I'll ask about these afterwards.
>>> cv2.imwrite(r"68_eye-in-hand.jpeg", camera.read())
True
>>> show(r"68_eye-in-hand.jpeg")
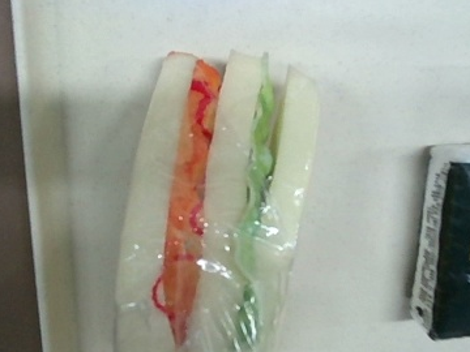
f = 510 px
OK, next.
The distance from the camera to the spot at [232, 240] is 125 mm.
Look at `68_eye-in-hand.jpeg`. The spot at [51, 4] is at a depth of 179 mm.
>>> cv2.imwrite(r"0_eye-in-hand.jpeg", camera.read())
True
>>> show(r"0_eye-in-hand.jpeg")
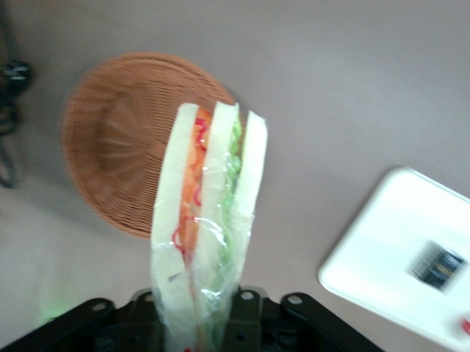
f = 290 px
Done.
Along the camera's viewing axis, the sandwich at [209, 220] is 128 mm out.
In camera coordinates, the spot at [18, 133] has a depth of 494 mm.
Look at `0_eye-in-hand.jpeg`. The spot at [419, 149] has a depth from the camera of 455 mm.
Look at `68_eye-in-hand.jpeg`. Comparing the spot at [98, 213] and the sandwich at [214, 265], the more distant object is the spot at [98, 213].
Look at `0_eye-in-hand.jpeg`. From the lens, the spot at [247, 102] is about 452 mm away.
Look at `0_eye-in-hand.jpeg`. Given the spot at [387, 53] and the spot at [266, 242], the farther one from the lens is the spot at [266, 242].
